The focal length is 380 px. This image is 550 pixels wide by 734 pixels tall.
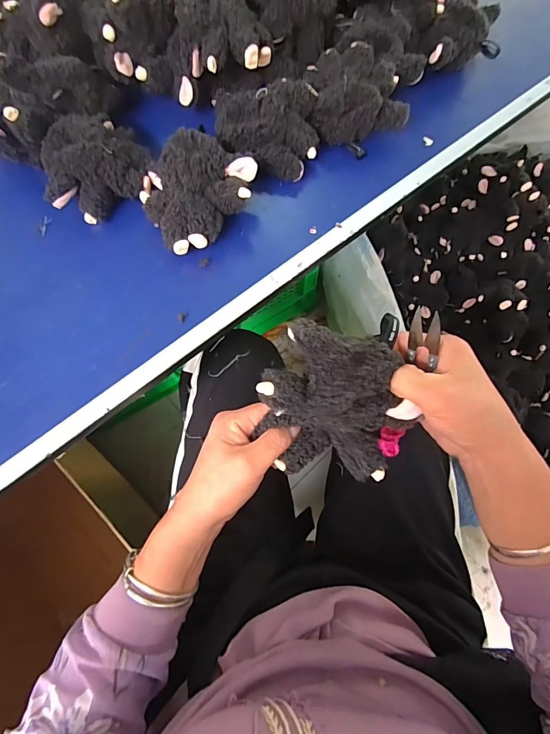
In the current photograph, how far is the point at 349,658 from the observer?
30.4cm

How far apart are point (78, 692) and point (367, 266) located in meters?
0.77

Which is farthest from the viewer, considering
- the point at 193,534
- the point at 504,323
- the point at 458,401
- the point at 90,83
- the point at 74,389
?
the point at 504,323

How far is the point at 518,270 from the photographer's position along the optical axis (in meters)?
0.87

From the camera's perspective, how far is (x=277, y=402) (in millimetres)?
290

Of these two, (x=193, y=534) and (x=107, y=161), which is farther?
(x=107, y=161)

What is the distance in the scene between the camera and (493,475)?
0.28 m

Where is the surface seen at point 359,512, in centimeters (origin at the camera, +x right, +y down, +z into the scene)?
(10.0, 17.1, 44.4)

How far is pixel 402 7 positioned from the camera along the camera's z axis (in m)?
0.47

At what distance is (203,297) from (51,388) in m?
0.18

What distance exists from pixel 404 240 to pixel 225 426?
73.0 cm

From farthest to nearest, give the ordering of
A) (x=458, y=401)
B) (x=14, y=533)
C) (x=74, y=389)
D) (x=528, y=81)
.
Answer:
(x=14, y=533), (x=528, y=81), (x=74, y=389), (x=458, y=401)

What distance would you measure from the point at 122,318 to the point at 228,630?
32.5cm

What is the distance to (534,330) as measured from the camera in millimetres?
828

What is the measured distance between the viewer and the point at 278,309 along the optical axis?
2.903 ft

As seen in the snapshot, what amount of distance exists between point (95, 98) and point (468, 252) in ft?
2.71

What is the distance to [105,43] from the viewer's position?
43.2cm

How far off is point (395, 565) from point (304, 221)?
15.68 inches

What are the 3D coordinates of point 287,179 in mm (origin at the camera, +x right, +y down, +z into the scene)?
(15, -219, 442)

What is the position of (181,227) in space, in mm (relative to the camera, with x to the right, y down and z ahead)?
(-97, -145, 393)

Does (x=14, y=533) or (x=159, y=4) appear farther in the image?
(x=14, y=533)

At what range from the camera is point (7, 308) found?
0.40m

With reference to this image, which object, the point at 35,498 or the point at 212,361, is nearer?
the point at 212,361
